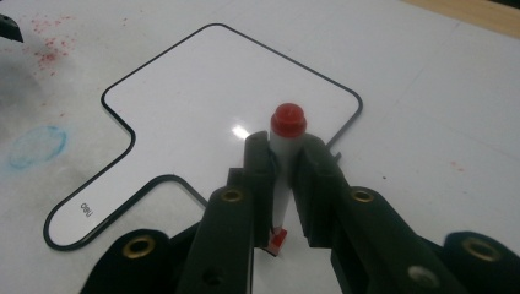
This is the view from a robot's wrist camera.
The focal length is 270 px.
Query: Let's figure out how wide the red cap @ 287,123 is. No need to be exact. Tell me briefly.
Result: To grasp the red cap @ 287,123, the gripper must open about 1 cm.
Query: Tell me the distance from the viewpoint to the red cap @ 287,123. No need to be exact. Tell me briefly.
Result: The red cap @ 287,123 is at a depth of 8 cm.
